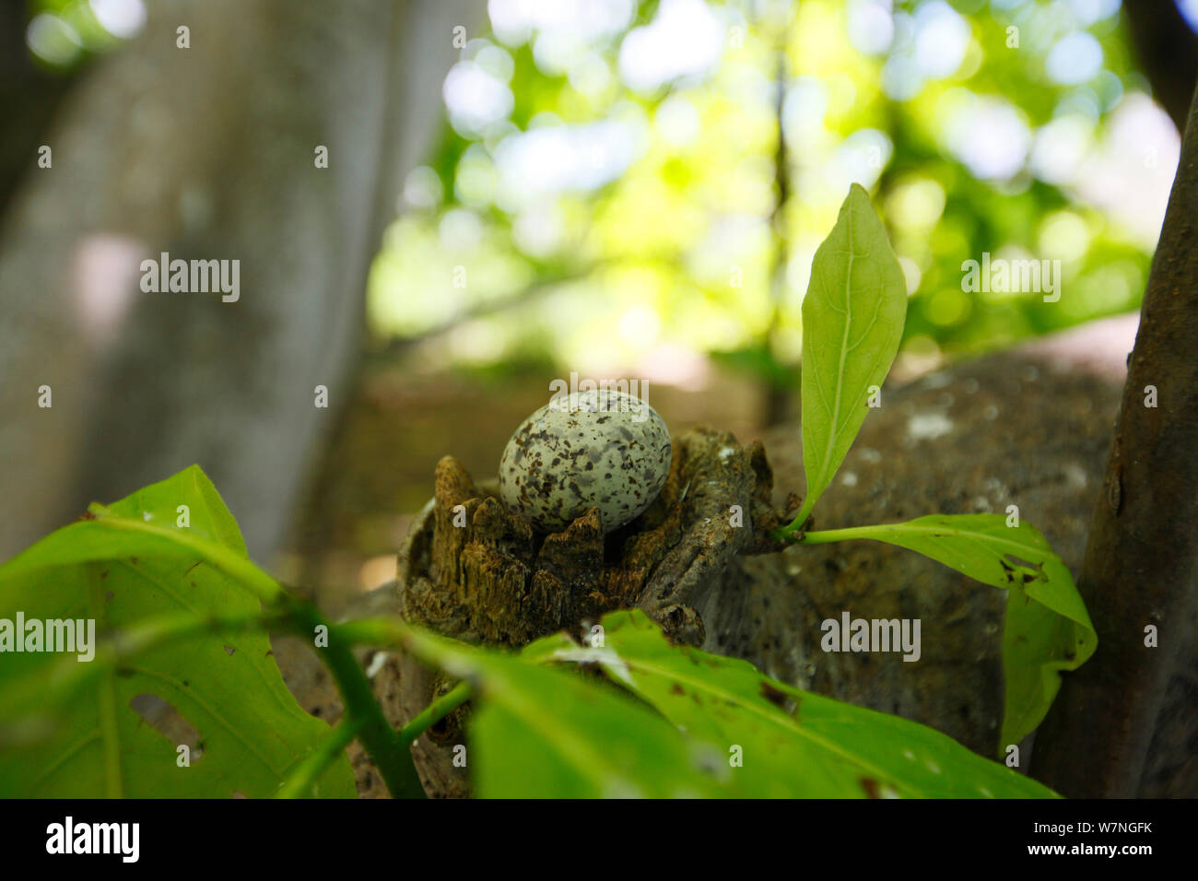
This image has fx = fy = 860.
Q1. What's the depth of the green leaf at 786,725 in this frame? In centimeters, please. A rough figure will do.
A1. 15cm.

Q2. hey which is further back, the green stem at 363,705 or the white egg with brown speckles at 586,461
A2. The white egg with brown speckles.

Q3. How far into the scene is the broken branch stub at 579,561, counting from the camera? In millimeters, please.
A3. 212mm.

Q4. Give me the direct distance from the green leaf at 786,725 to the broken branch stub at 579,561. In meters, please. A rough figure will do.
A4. 0.08m.

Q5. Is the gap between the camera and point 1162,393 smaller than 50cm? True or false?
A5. True.

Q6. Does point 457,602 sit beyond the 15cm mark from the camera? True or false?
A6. True.

